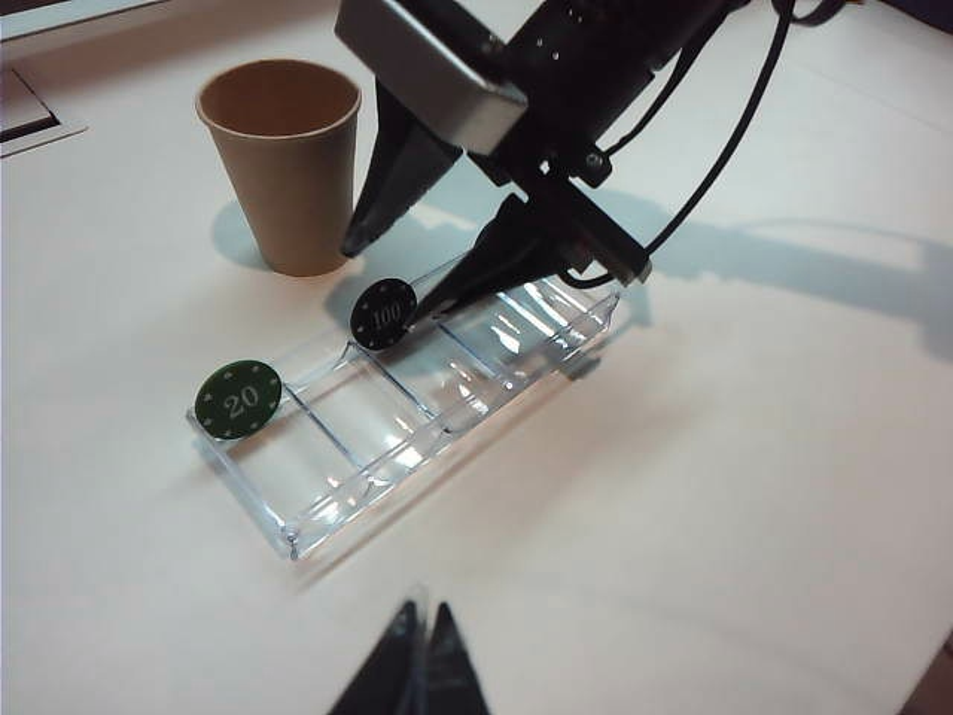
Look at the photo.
* **breadth of the tan paper cup (inches):** 2.4
* **approx. length of the tan paper cup (inches):** 4.0
